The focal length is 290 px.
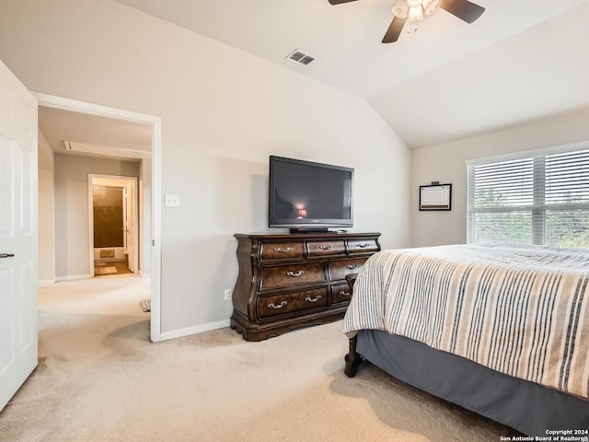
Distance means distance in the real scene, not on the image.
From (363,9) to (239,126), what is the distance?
1.54 m

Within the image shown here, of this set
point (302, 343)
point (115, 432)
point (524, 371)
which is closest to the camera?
point (524, 371)

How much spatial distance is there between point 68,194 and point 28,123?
4.23 metres

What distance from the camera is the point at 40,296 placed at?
420cm

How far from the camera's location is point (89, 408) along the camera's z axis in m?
1.69

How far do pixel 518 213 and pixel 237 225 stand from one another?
11.6 ft

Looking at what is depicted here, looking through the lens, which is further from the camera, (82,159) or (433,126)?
(82,159)

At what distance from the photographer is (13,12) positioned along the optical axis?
6.97 feet

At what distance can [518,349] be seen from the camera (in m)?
1.29

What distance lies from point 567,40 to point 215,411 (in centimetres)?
411

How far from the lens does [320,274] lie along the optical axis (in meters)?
3.09

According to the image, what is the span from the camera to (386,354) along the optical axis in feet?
6.21

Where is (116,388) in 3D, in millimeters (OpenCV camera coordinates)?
(-1150, 1079, 1901)

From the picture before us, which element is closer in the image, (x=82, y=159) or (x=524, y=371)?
(x=524, y=371)

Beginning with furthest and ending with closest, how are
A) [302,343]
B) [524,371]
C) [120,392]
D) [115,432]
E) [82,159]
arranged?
1. [82,159]
2. [302,343]
3. [120,392]
4. [115,432]
5. [524,371]

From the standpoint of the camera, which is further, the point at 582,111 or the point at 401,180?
the point at 401,180

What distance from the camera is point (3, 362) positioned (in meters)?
1.67

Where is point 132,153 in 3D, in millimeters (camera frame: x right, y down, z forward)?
(-2942, -1225, 5332)

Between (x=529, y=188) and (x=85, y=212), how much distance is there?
7.25 m

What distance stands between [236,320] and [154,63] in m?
2.51

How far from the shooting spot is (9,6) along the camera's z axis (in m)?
2.11

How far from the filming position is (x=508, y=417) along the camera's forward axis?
137 cm

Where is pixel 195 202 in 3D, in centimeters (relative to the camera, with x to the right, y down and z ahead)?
(-96, -18, 285)
